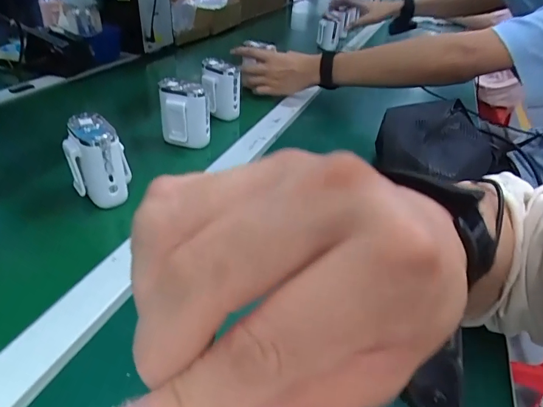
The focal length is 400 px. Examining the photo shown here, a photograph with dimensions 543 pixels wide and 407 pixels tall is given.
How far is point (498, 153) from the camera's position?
0.562 metres

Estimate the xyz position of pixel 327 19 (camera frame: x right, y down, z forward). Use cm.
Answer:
(14.8, -48.8, 105.8)

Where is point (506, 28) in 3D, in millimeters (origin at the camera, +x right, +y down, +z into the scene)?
(324, -242, 551)

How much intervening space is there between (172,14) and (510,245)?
97.4 centimetres

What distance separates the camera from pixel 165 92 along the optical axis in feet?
1.748

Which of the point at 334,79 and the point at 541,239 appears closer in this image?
the point at 541,239

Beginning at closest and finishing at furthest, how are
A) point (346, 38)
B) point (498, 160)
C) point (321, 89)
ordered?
point (498, 160)
point (321, 89)
point (346, 38)

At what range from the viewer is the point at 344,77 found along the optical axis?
720 mm

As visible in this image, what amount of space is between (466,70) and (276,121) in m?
0.292

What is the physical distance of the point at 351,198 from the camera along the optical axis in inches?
3.92

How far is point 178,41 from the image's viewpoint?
103.0 cm

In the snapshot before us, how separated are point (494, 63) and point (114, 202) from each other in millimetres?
572

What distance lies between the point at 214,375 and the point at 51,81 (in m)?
0.816

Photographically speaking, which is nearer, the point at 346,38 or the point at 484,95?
the point at 346,38

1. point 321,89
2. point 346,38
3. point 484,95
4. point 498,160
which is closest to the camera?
point 498,160

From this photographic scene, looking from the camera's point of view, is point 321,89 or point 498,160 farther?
point 321,89

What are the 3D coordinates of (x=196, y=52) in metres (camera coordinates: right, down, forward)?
(-0.196, -0.393, 1.038)

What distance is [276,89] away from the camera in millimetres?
764

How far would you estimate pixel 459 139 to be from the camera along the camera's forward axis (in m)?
0.492

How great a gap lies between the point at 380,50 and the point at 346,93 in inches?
4.07

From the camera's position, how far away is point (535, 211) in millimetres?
267

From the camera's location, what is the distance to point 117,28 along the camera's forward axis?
0.912 meters

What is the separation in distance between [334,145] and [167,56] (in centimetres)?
60.5
